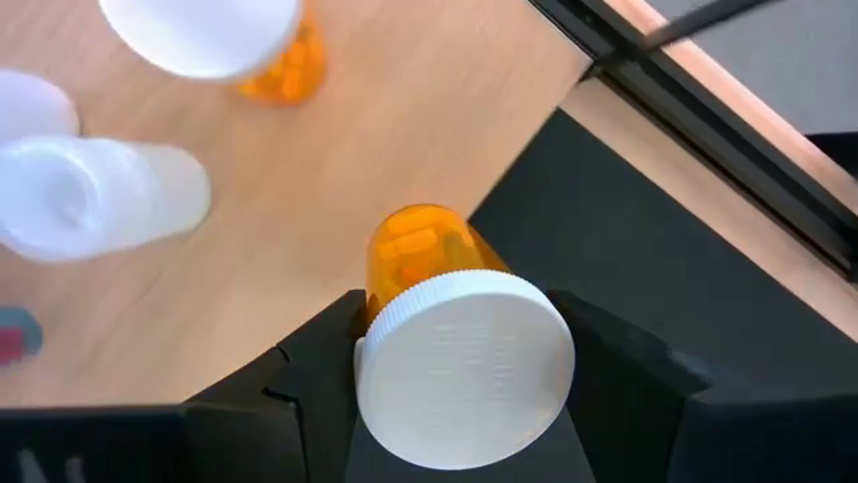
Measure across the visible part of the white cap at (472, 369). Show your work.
Physical size ~ 4.3 cm
Endpoints: (358, 369), (573, 369)
Size in pixels = 573 - 358 = 215 px
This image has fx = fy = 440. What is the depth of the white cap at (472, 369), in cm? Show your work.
Distance from the camera = focal length * physical size / size in pixels = 440 * 4.3 / 215 = 8.8 cm
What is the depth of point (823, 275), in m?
0.23
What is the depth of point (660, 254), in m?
0.23
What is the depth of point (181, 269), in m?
0.17
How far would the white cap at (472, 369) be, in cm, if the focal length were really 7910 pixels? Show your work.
Distance from the camera = focal length * physical size / size in pixels = 7910 * 4.3 / 215 = 158.2 cm
